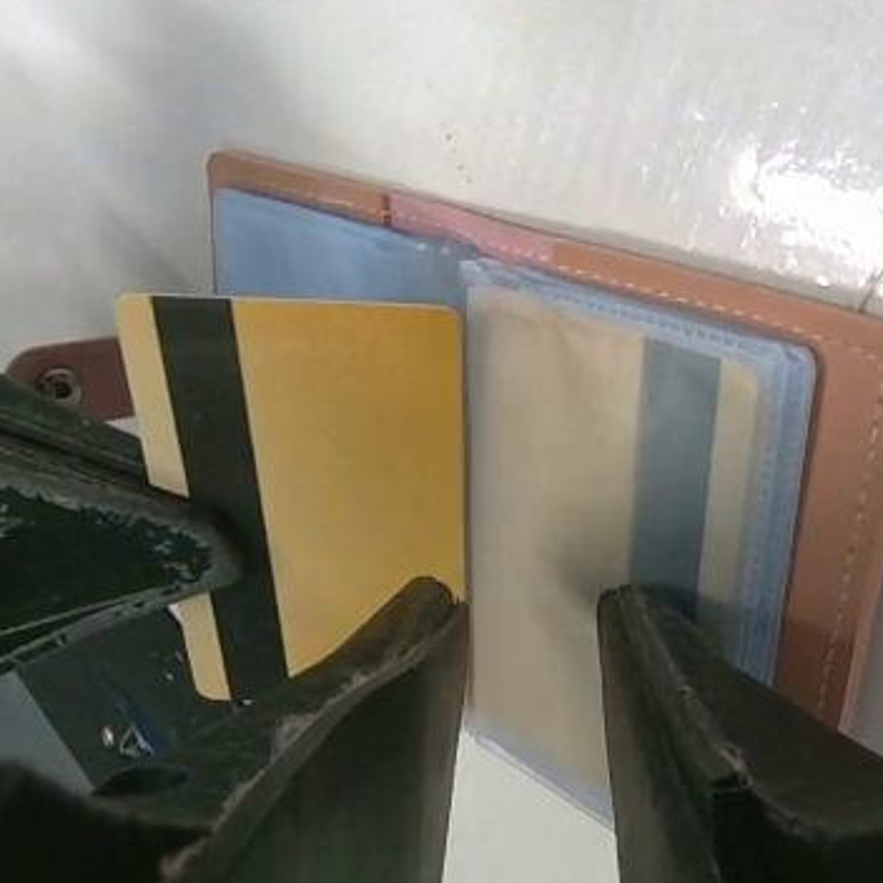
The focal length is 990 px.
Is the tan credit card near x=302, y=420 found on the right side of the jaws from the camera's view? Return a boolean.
False
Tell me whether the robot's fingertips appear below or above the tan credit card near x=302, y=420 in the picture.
The robot's fingertips appear below the tan credit card near x=302, y=420 in the picture.
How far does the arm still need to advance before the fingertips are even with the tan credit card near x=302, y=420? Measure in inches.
The tan credit card near x=302, y=420 is 1.1in ahead.
